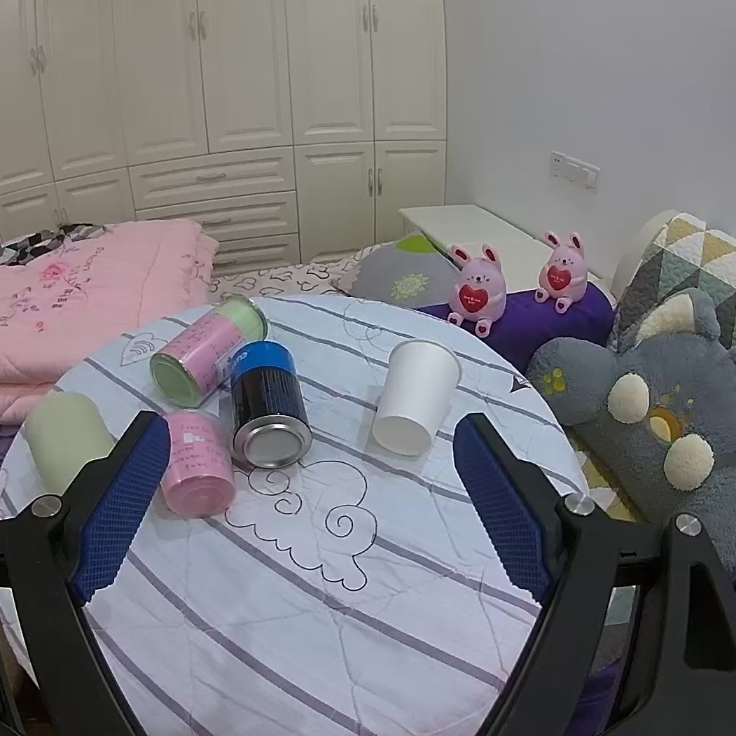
What would you say the width of the blue-black can at 268,408 is? (in cm) Answer: 5.9 cm
From the camera, how far is the pink quilt at 11,329? (in cm) Answer: 87.4 cm
Where along the depth axis is the small pink can at 198,487, counting from the camera? (in cm) Answer: 28.6 cm
